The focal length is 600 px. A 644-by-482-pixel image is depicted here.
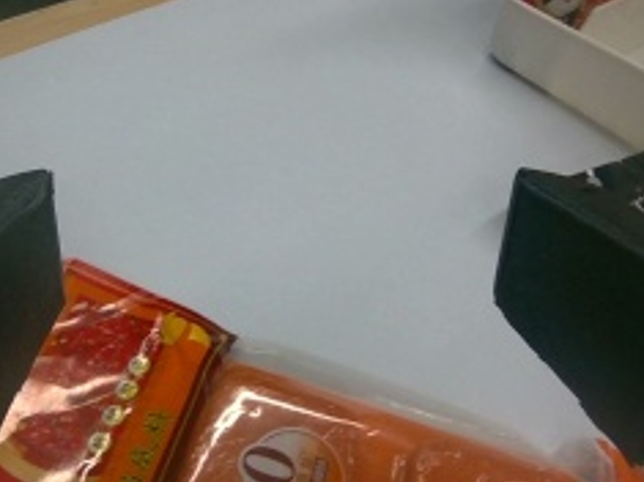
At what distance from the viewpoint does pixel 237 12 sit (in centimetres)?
43.9

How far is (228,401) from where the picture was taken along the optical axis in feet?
0.742

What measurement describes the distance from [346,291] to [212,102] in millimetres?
157

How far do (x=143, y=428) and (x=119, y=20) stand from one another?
1.028 feet

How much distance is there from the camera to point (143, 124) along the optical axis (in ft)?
1.134

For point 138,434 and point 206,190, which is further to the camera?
point 206,190

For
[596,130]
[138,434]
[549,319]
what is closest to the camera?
[549,319]

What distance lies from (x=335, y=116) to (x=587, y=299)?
0.300 metres

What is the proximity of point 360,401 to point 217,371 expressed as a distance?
6.0 centimetres

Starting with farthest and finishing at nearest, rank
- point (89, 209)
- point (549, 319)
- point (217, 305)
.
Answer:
1. point (89, 209)
2. point (217, 305)
3. point (549, 319)

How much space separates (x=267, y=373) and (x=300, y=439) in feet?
0.109

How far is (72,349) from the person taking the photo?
0.772 feet

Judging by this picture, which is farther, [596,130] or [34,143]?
[596,130]

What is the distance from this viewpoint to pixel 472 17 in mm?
470

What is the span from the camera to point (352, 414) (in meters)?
0.233

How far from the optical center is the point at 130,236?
0.951ft

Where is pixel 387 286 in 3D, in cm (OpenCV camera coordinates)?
(3.1, 2.2, 29.5)

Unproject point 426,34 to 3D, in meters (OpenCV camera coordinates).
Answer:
(0.075, -0.152, 0.448)

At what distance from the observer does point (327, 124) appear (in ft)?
1.207

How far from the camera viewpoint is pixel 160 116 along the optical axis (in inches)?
13.87

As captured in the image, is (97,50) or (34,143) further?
(97,50)

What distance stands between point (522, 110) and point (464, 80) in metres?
0.043

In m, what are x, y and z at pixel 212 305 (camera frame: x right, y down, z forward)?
(-0.051, 0.030, 0.272)
